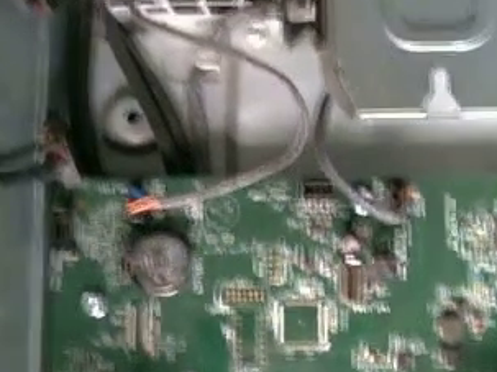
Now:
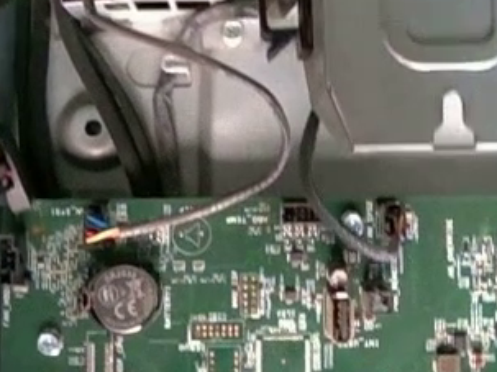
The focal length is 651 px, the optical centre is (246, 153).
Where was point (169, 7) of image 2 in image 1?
[202, 11]
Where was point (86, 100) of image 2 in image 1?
[126, 92]
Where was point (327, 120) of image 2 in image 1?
[336, 97]
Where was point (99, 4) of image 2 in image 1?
[141, 8]
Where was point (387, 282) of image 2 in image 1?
[397, 253]
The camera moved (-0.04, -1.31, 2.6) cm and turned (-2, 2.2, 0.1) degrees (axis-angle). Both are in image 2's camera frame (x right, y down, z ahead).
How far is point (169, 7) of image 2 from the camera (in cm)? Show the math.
In image 1: (202, 11)
Lens distortion: small
Corrected for the turn = (202, 11) rotated by (2, -2.2, -0.1) degrees = (176, -13)
Disparity in y = -13 − 7 = -20 px
Pixels from centre = -13 − 153 = -166 px
Depth = (focal length × move down − pixels from centre × move ahead) / disparity = (651 × (-1.31) − (-166) × 2.6) / (-20) = (-852.81 − (-431.6)) / (-20) = -421.21 / (-20) = 21.1 cm
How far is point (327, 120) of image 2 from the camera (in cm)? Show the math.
In image 1: (336, 97)
Lens distortion: small
Corrected for the turn = (336, 97) rotated by (2, -2.2, -0.1) degrees = (311, 74)
Disparity in y = 74 − 120 = -46 px
Pixels from centre = 74 − 153 = -79 px
Depth = (focal length × move down − pixels from centre × move ahead) / disparity = (651 × (-1.31) − (-79) × 2.6) / (-46) = (-852.81 − (-205.4)) / (-46) = -647.41 / (-46) = 14.1 cm
